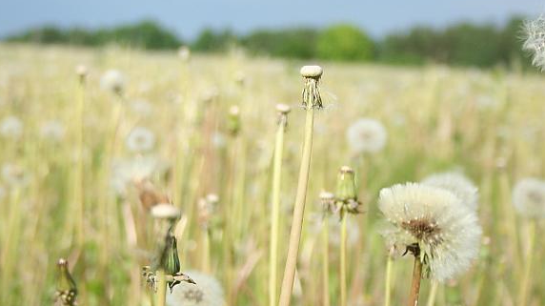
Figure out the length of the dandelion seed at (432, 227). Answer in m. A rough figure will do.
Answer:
0.05 metres
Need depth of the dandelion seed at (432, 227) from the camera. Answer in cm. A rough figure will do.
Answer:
47 centimetres
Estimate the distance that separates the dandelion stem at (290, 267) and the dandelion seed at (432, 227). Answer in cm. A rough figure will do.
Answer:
8 centimetres
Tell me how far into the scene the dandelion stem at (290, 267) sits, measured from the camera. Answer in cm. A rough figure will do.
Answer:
42 centimetres
